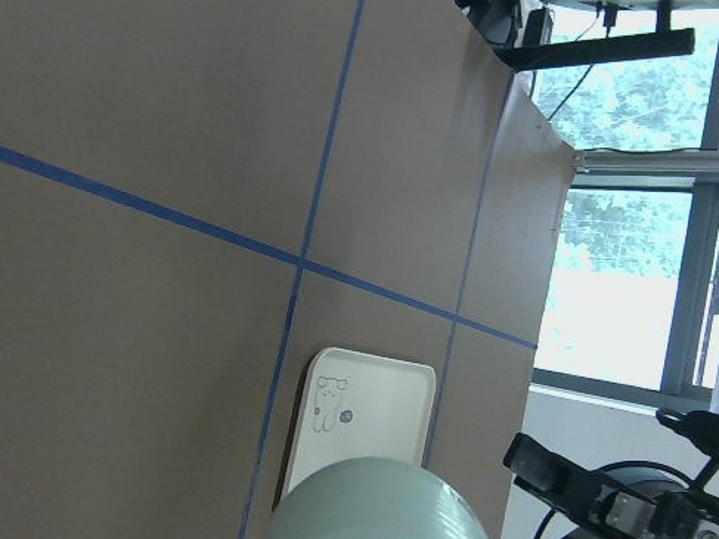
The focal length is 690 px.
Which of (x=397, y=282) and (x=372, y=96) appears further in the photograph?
(x=397, y=282)

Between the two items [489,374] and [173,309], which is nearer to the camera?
[173,309]

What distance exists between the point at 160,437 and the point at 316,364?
21.6cm

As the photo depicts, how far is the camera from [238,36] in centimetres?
61.2

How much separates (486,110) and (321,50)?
0.404 m

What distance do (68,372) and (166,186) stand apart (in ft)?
0.554

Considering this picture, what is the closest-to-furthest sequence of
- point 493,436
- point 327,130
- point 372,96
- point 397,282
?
point 327,130 < point 372,96 < point 397,282 < point 493,436

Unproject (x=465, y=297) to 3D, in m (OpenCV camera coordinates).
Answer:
(0.164, 0.044, 1.070)

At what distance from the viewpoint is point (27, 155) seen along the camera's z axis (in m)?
0.461

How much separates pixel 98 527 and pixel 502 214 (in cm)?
81.2

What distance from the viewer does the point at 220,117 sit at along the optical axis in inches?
23.81

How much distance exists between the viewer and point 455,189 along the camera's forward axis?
995 mm

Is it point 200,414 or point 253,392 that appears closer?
point 200,414

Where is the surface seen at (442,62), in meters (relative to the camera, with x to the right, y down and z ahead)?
(0.108, -0.270, 0.917)

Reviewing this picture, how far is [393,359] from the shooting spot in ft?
2.884

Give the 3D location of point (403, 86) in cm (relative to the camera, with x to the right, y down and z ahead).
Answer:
(5.3, -22.3, 84.9)

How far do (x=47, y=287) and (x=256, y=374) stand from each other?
25.1 cm

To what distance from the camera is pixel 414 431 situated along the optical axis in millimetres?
980

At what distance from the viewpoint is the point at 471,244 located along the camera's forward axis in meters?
1.066

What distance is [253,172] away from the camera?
64.8cm

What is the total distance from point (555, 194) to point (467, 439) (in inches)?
20.05

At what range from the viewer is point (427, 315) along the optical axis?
974 mm

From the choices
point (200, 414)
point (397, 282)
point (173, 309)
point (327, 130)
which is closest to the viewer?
point (173, 309)
